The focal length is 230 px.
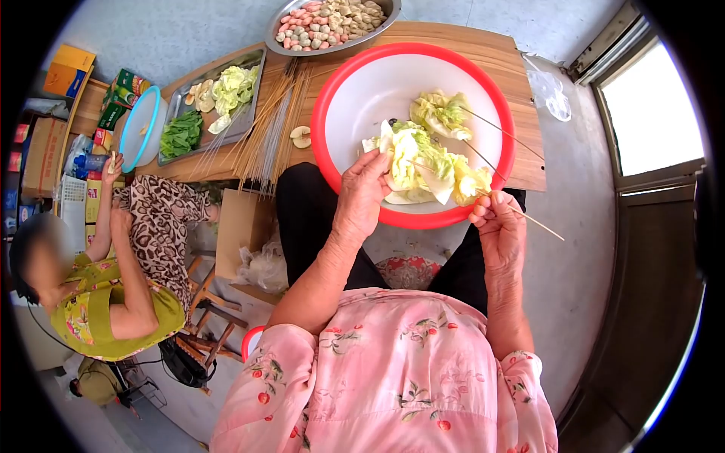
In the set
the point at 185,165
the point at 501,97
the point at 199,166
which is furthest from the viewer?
the point at 185,165

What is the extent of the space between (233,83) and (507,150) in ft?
2.320

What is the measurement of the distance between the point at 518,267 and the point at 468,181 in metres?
0.138

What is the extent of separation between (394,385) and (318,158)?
1.179 ft

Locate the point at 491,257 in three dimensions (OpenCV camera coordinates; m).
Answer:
(0.189, 0.046, 0.286)

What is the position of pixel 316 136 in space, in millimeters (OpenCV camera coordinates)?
(-74, -160, 391)

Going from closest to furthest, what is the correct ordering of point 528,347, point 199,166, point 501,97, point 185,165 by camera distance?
point 528,347 → point 501,97 → point 199,166 → point 185,165

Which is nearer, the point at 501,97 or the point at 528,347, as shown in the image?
the point at 528,347

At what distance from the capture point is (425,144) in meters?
0.425

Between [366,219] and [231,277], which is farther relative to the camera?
[231,277]

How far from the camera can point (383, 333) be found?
27.3cm

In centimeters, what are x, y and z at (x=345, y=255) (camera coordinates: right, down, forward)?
(-1.7, 4.0, 31.3)

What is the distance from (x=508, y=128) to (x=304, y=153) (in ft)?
1.450

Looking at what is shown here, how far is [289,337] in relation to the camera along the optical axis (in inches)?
9.71

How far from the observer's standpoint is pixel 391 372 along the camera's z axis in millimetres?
210

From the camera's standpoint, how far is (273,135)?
0.531 meters

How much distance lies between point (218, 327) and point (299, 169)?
1006 mm

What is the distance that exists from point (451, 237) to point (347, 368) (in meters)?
0.639

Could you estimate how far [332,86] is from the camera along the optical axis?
0.388m

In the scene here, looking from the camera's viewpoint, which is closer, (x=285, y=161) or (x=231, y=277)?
(x=285, y=161)

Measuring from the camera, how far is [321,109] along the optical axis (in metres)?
0.391

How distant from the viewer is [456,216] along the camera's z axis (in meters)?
0.361

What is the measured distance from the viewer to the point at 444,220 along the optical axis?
0.364 metres
